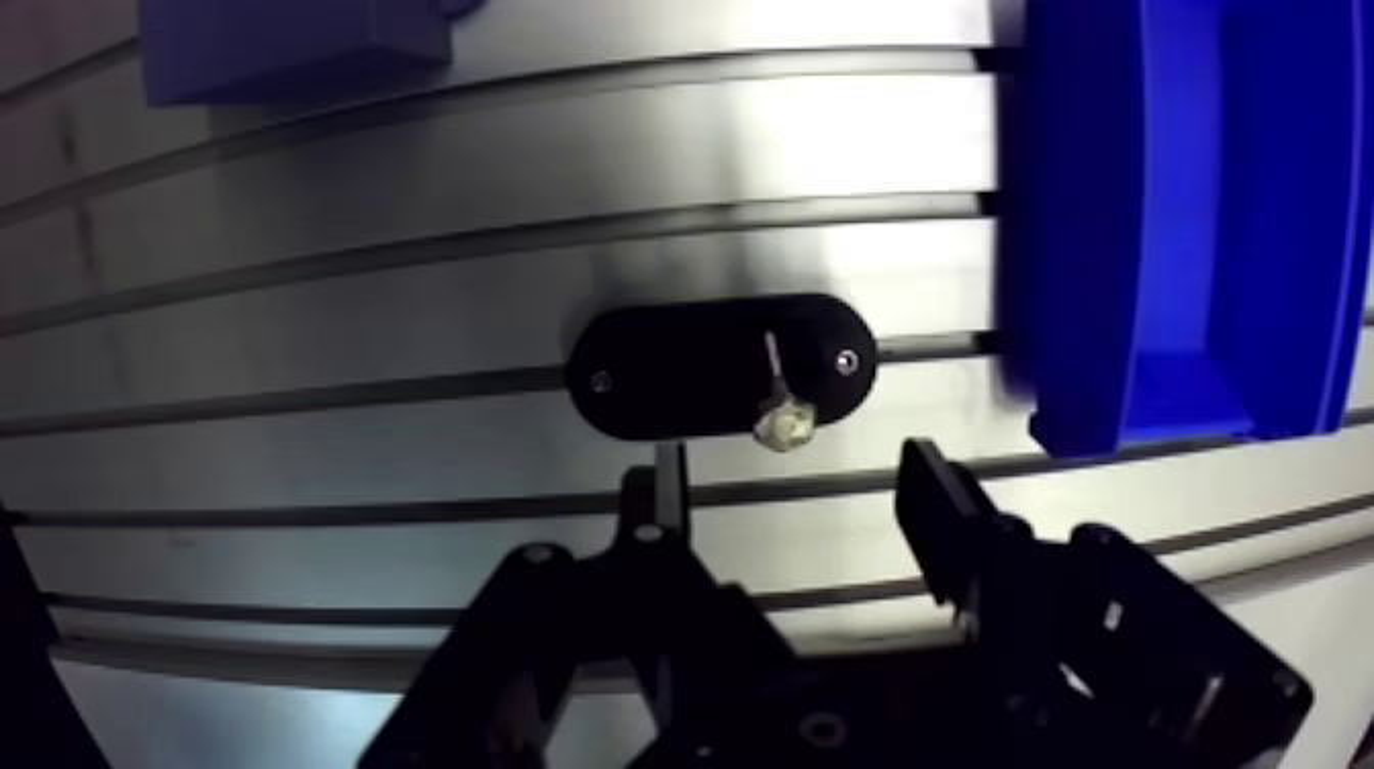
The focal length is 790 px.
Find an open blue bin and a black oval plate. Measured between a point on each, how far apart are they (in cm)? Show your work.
Open blue bin: at (1166, 223), depth: about 24.1 cm
Black oval plate: at (675, 373), depth: about 25.7 cm
Gap across the image: about 19.1 cm
Depth gap = 25.7 - 24.1 = 1.6 cm
Total distance = sqrt(gap across the image^2 + depth gap^2) = sqrt(19.1^2 + 1.6^2) = 19.2 cm
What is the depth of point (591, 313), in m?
0.27
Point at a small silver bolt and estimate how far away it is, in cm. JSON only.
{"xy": [777, 399], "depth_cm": 22.0}
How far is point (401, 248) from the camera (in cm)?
26.5
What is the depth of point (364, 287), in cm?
26.3
